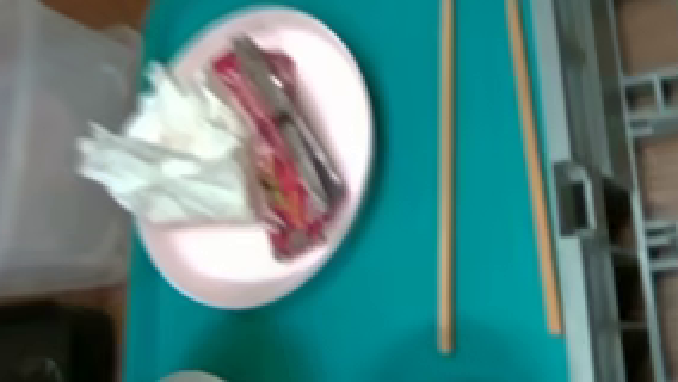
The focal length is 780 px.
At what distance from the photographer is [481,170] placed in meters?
0.413

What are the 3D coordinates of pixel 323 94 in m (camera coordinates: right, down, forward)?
(-0.008, -0.060, 0.473)

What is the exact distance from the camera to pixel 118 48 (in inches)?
22.40

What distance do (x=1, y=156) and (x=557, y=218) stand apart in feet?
1.664

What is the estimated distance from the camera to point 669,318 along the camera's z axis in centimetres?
34.5

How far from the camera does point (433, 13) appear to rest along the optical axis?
0.444 m

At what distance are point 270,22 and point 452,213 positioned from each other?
0.573 feet

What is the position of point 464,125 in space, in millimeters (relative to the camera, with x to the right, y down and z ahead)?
(70, -37, 423)

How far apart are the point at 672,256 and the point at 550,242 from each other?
0.061m

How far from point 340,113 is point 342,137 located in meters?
0.015

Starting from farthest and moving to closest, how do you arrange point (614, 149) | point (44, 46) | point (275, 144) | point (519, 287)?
1. point (44, 46)
2. point (275, 144)
3. point (519, 287)
4. point (614, 149)

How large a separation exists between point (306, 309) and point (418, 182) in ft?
0.330

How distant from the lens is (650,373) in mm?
340

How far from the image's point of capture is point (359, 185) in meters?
0.436

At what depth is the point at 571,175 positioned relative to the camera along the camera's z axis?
11.57 inches

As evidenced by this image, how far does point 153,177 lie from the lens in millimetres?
492

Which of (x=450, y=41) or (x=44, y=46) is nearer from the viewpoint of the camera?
(x=450, y=41)

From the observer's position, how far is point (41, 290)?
57.6 centimetres

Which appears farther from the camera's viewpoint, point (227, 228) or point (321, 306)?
point (227, 228)

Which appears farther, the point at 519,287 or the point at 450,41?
the point at 450,41

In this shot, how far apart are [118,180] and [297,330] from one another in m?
0.147

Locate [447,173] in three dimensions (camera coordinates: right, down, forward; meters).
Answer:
(0.060, -0.010, 0.420)

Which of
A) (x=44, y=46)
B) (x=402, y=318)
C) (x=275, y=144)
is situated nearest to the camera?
(x=402, y=318)
